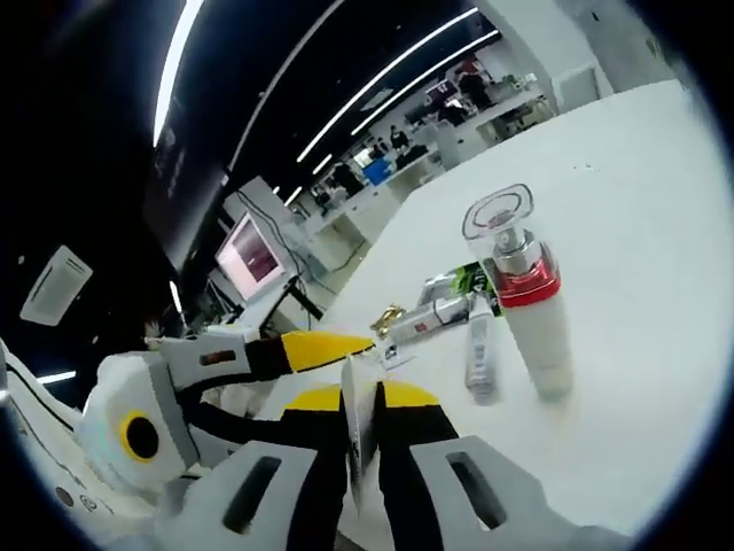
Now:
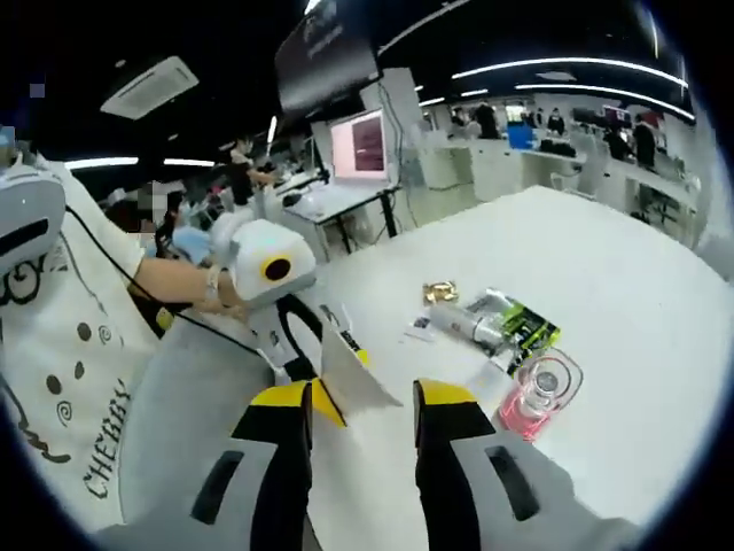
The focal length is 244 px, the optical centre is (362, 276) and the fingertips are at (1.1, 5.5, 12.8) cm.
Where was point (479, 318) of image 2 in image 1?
[433, 304]
